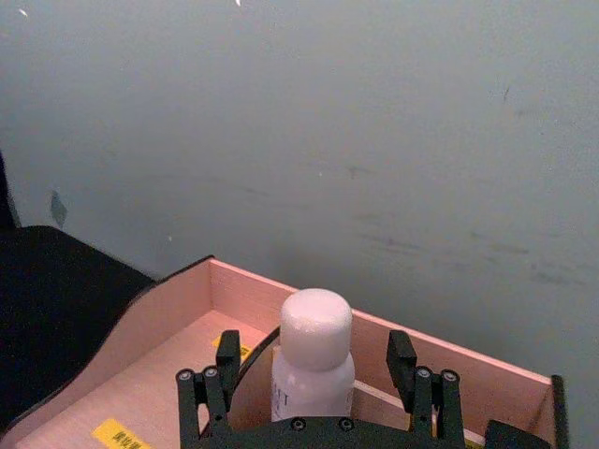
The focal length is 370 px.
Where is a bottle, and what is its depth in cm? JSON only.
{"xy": [313, 365], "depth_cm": 17.4}
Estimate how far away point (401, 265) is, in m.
0.33
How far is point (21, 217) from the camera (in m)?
0.82
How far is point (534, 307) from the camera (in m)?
0.27
